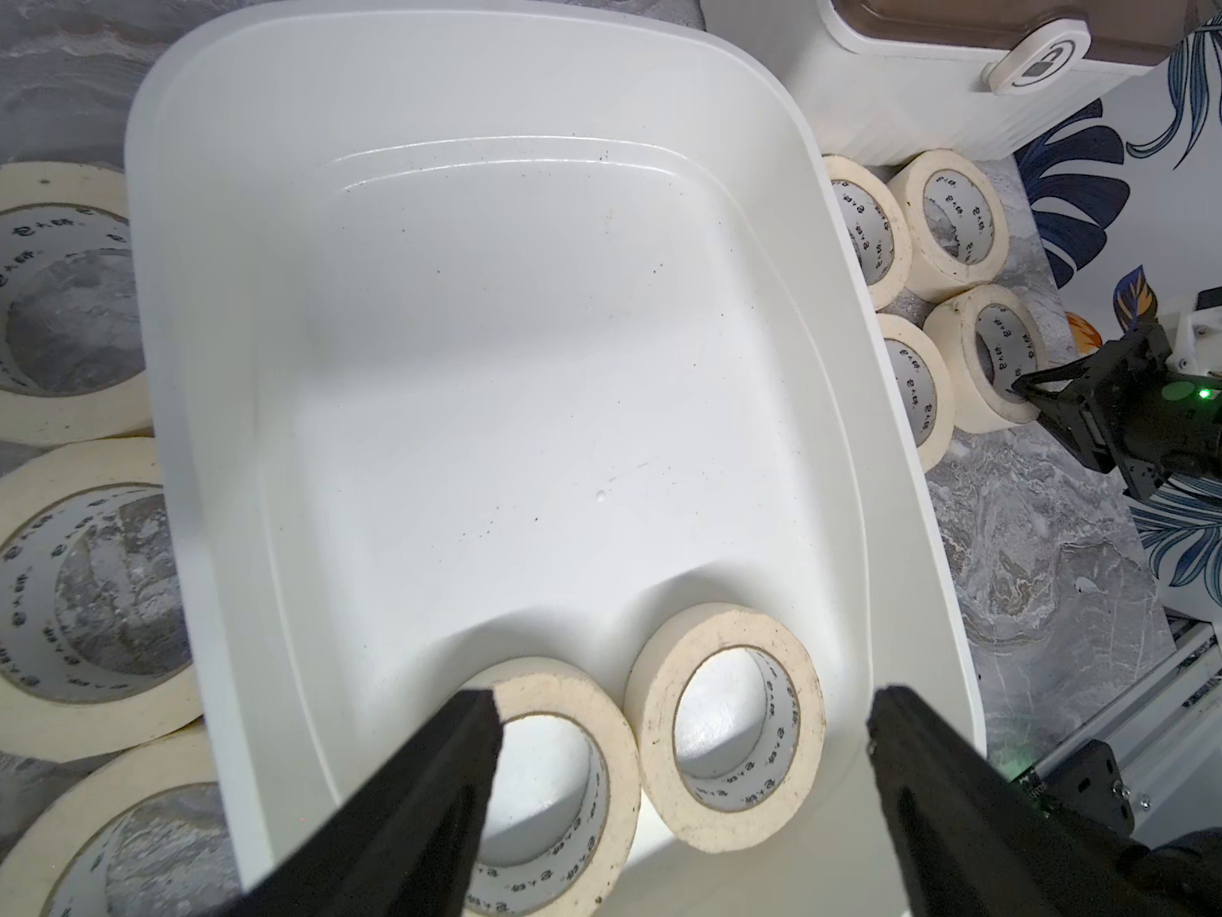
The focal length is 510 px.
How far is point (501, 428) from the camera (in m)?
0.302
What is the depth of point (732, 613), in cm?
29.5
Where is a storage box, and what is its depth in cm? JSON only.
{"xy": [144, 238], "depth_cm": 18.4}
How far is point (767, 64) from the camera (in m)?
0.336
